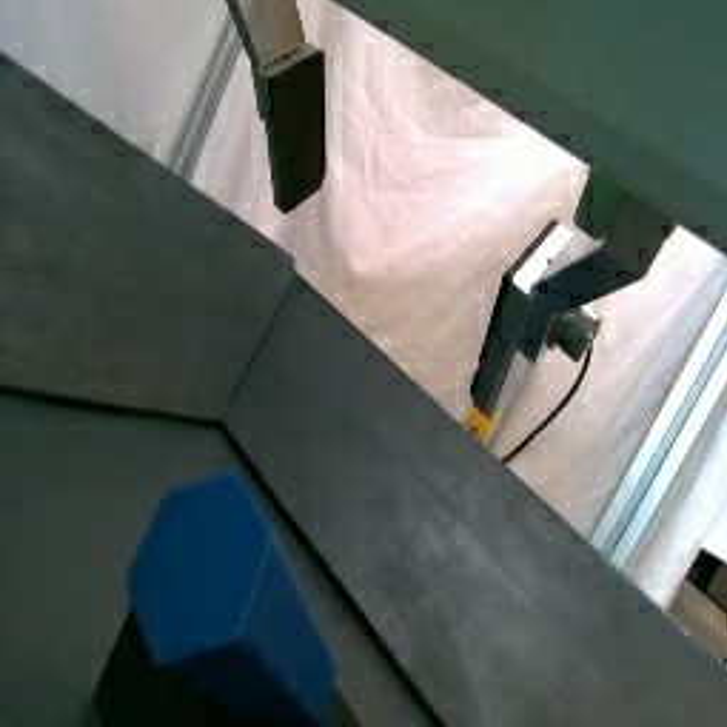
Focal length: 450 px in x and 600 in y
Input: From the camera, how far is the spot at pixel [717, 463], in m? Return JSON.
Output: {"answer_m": 0.460}
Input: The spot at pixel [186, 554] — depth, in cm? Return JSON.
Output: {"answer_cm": 14.9}
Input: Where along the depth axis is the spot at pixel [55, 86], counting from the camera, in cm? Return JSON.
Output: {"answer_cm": 79.1}
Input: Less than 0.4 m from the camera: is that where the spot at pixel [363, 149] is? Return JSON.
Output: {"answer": false}
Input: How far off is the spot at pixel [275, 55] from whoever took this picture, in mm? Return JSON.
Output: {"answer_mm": 174}
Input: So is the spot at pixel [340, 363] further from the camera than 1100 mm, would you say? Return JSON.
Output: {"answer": false}
